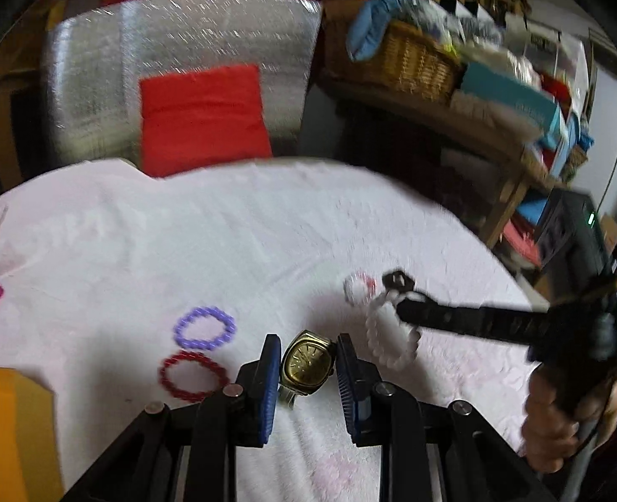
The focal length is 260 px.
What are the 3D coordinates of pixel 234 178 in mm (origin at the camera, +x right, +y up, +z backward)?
(-158, 157, -524)

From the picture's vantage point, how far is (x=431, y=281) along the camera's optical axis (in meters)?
0.36

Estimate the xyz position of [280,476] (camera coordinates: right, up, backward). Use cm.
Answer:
(-2.1, -17.4, -14.3)

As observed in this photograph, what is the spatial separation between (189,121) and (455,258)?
75.3 centimetres

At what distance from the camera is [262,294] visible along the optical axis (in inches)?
11.19

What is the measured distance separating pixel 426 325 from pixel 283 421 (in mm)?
140

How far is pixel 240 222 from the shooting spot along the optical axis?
394 mm

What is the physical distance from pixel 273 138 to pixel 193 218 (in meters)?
0.70

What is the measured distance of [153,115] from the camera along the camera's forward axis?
0.59m

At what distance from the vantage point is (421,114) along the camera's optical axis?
1.791 ft

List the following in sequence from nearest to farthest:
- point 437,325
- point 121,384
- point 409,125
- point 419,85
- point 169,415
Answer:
point 169,415 → point 437,325 → point 121,384 → point 419,85 → point 409,125

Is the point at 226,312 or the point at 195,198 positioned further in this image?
the point at 195,198

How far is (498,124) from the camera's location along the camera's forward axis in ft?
1.35

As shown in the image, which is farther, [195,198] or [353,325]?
[195,198]

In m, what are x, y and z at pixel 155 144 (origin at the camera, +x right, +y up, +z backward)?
(-0.422, 0.308, -0.587)

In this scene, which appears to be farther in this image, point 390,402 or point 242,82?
point 242,82

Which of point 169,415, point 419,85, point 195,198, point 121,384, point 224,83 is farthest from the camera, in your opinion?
point 224,83

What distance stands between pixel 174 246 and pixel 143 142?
0.49 m

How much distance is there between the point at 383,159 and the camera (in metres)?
1.03

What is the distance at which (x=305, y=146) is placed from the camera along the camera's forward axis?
1.05m

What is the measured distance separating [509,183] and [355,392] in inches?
26.02

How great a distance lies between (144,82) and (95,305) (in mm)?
755

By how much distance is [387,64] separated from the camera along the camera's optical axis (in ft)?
1.79
